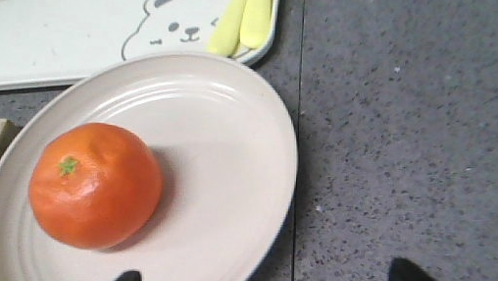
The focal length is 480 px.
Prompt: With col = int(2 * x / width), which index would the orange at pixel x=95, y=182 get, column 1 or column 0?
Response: Column 0

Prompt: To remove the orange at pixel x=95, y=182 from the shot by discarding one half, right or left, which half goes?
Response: Left

